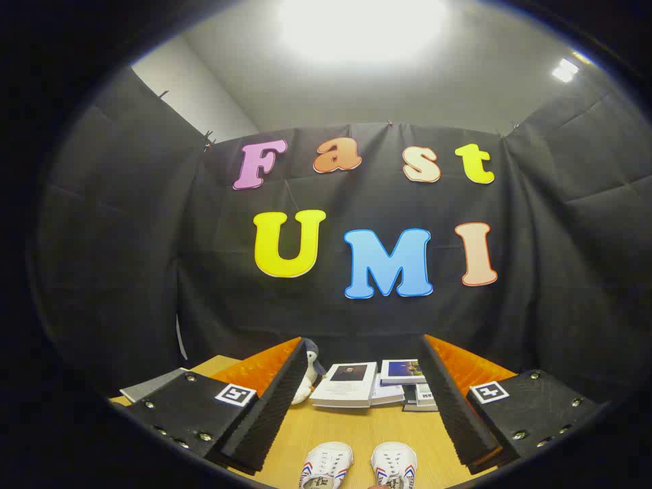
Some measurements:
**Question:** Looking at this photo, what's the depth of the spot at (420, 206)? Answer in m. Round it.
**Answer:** 0.87 metres

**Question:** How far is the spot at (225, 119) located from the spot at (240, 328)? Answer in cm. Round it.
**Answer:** 223 centimetres

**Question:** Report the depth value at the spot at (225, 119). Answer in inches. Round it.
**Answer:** 71 inches

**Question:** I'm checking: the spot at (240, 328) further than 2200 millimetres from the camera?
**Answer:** No

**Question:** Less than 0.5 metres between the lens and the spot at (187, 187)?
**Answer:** No

